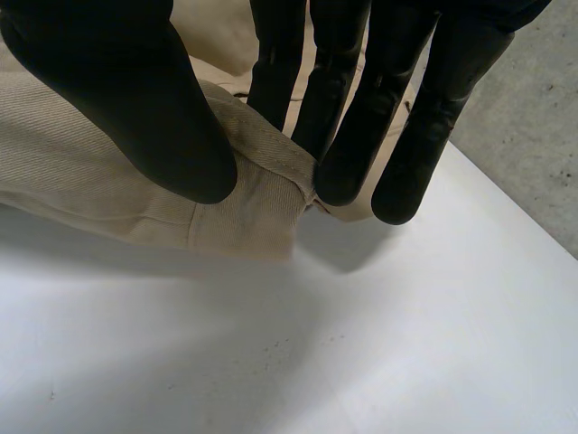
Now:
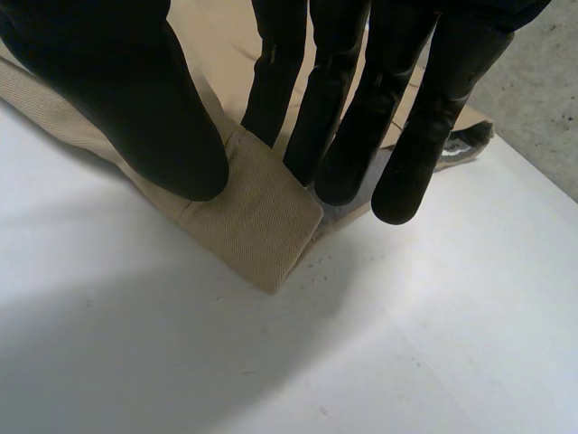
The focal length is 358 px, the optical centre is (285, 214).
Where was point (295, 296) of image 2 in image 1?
[247, 380]
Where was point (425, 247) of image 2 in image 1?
[391, 321]
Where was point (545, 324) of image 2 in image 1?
[512, 401]
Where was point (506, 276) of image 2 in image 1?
[476, 349]
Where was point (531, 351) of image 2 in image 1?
out of view
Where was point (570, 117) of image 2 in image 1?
[568, 174]
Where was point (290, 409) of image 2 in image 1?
out of view
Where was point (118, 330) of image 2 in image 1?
[76, 418]
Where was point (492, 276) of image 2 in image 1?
[460, 350]
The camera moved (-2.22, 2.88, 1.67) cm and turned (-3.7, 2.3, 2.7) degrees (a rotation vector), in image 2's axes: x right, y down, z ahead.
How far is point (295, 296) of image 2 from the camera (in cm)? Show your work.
Match in image 1: (247, 380)
Lens distortion: small
Corrected for the turn = (247, 380) rotated by (3.7, -2.3, -2.7) degrees = (241, 355)
Disparity in y = 355 - 296 = 59 px
Pixels from centre = 355 - 214 = 141 px
Depth = (focal length * move down - pixels from centre * move ahead) / disparity = (358 * 2.88 - 141 * 1.67) / 59 = (1031.04 - 235.47) / 59 = 795.57 / 59 = 13.5 cm
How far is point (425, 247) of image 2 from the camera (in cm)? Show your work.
Match in image 1: (391, 321)
Lens distortion: small
Corrected for the turn = (391, 321) rotated by (3.7, -2.3, -2.7) degrees = (378, 291)
Disparity in x = 378 - 425 = -47 px
Pixels from centre = 378 - 285 = 93 px
Depth = (focal length * move right - pixels from centre * move ahead) / disparity = (358 * (-2.22) - 93 * 1.67) / (-47) = (-794.76 - 155.31) / (-47) = -950.07 / (-47) = 20.2 cm
